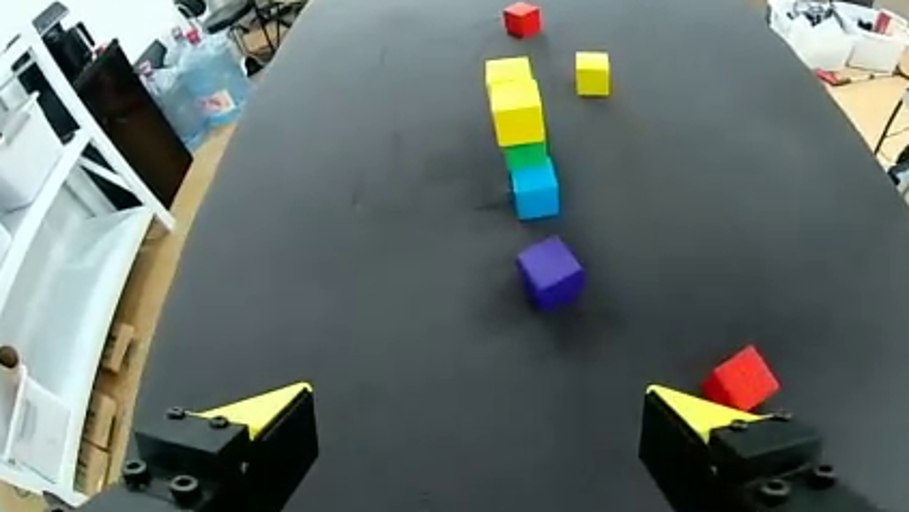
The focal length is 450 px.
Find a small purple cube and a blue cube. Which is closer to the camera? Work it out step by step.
Small purple cube: pixel (553, 276), depth ≈ 26.4 cm
Blue cube: pixel (534, 183), depth ≈ 31.0 cm
Compare the depths: 26.4 < 31.0
Answer: small purple cube
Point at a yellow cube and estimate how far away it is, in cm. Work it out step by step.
Position in the image: (514, 100)
Edge pixels: (511, 80), (522, 144)
Apparent size = sqrt((522 - 511)^2 + (144 - 80)^2) = 65 px
Actual size ≈ 4.3 cm
Distance = focal length * actual size / apparent size = 450 * 4.3 / 65 = 29.8 cm
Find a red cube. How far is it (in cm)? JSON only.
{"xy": [740, 384], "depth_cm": 20.3}
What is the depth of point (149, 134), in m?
1.501
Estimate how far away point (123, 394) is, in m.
1.092
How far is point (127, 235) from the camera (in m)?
1.333
